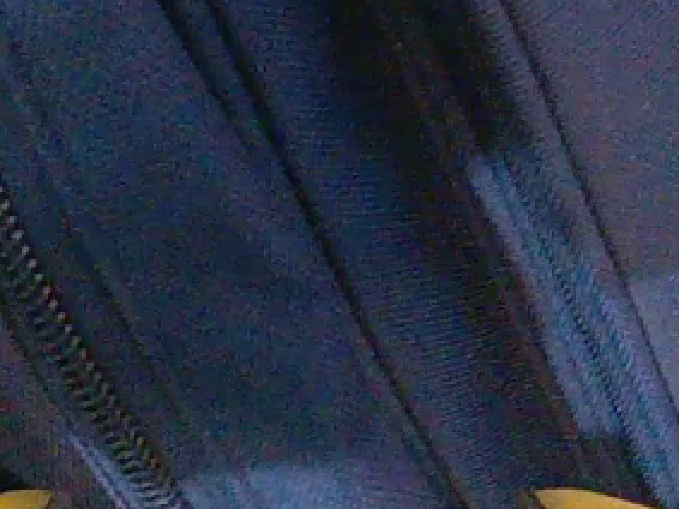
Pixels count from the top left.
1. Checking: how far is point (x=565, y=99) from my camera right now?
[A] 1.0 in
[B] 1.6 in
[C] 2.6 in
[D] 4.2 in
D
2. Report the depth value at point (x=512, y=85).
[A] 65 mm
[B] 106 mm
B
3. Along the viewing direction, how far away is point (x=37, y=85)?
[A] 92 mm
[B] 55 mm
A
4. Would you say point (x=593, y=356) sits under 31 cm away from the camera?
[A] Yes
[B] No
A
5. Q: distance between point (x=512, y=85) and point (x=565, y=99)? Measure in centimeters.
0.7 cm
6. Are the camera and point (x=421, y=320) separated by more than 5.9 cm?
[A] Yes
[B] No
A
